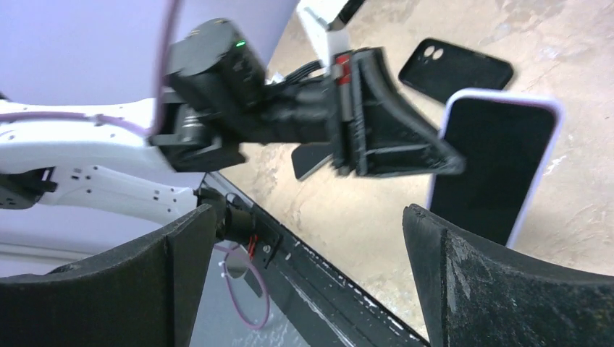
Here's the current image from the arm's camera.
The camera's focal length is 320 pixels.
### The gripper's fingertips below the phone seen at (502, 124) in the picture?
yes

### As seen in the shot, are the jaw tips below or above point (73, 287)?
above

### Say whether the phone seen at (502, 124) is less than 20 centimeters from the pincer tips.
yes

